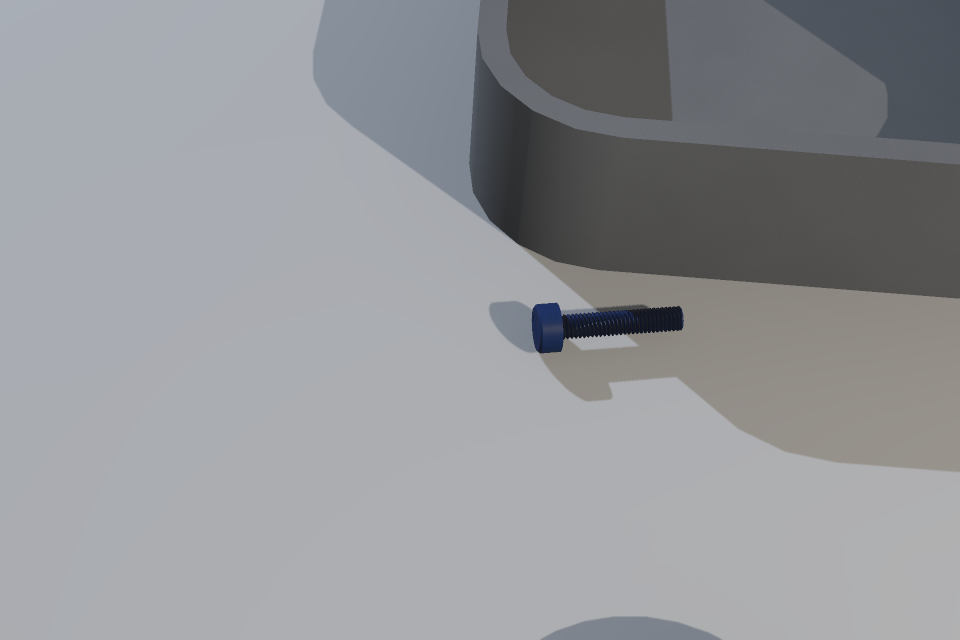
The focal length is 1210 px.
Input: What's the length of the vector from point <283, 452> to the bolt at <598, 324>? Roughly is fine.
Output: ~8 cm
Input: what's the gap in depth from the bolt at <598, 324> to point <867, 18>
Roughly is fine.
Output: ~9 cm
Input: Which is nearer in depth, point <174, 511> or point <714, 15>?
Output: Point <174, 511>
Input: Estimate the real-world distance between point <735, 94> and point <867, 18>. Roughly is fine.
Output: ~6 cm
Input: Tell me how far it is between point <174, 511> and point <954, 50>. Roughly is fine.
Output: ~26 cm
